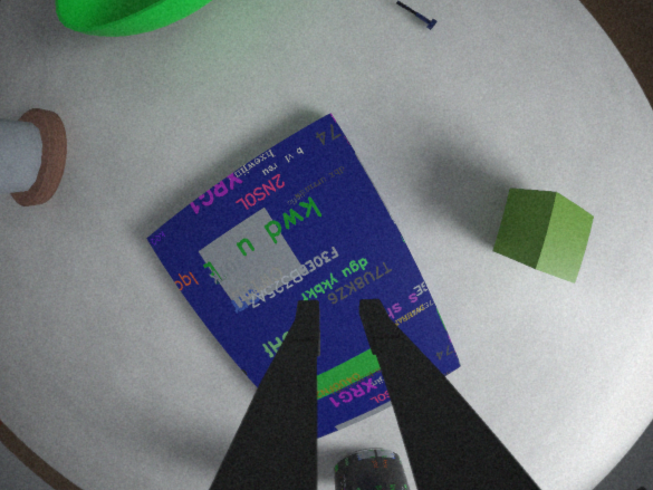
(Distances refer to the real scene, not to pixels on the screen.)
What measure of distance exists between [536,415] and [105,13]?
61.5cm

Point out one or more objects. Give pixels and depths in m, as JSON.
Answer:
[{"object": "book", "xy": [303, 250], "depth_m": 0.184}, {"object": "can", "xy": [373, 487], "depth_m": 0.188}, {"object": "bolt", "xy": [419, 16], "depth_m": 0.157}, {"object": "cube", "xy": [544, 232], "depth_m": 0.149}]

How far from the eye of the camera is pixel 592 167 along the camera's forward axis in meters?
0.194

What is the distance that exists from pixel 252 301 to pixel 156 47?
209mm

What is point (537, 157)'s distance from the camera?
189 mm

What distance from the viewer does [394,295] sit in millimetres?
194

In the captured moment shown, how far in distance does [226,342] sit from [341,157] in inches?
5.99

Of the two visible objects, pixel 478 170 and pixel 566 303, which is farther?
pixel 566 303

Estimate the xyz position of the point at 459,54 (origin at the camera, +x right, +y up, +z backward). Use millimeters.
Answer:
(103, 146, -170)

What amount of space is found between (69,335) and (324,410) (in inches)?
10.36

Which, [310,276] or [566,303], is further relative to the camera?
[566,303]

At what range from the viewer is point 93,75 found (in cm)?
15.2

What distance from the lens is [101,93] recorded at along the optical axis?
15.7cm

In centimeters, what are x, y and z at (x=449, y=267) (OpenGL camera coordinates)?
(9.3, -1.6, -20.3)

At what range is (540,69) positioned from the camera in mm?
173

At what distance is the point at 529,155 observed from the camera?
0.189 metres

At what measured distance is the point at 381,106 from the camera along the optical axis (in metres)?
0.177
